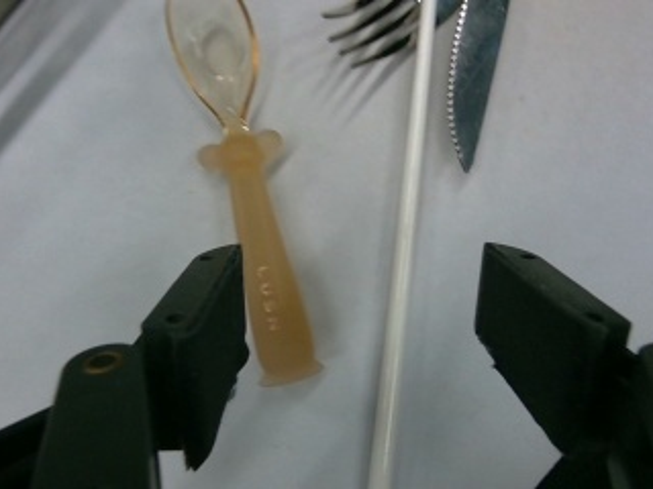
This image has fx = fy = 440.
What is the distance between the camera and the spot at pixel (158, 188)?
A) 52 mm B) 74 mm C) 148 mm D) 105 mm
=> C)
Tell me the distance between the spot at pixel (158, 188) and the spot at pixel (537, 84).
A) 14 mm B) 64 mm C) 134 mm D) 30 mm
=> C)
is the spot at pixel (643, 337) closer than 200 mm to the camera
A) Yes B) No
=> A)
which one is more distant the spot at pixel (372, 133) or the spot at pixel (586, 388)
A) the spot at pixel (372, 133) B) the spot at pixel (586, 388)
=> A)
